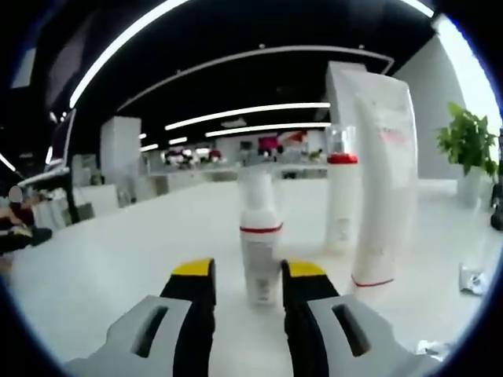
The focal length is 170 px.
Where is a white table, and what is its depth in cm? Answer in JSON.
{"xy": [118, 267], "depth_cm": 16.2}
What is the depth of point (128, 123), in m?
3.502
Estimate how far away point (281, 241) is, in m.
0.251
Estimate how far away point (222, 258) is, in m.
0.210
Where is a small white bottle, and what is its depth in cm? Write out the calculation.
Pixel: (259, 239)
Endpoints: (240, 236), (279, 235)
Size in pixels = sqrt((279 - 240)**2 + (236 - 235)**2) = 39 px
Physical size ~ 2.7 cm
Distance from the camera = focal length * physical size / size in pixels = 170 * 2.7 / 39 = 11.8 cm
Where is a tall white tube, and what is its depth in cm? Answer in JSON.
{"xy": [383, 188], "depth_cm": 7.6}
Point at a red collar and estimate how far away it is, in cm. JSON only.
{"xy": [343, 159], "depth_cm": 17.0}
